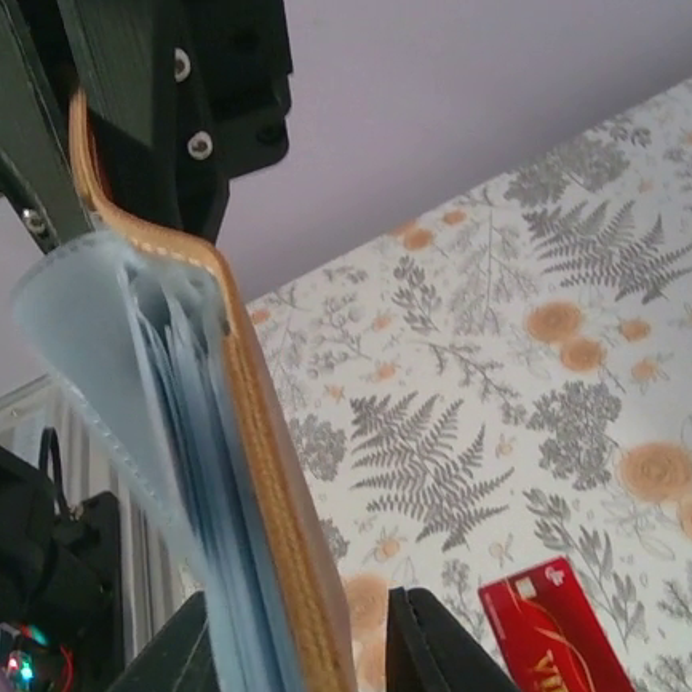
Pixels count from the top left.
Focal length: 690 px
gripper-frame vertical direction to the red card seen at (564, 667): down
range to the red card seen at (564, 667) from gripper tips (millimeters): 313
